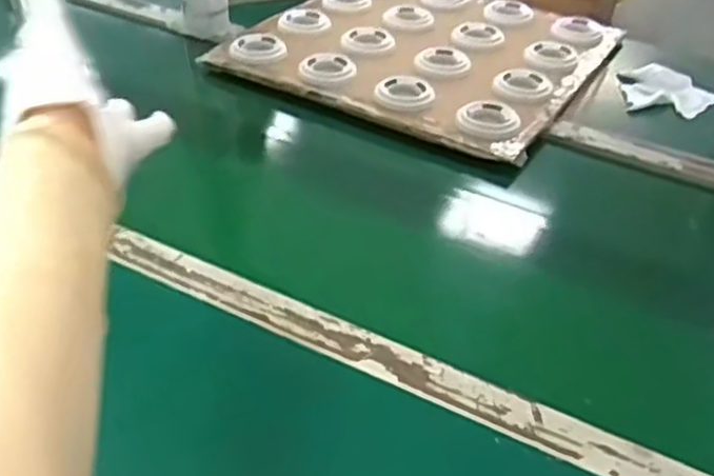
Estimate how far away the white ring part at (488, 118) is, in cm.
84.5
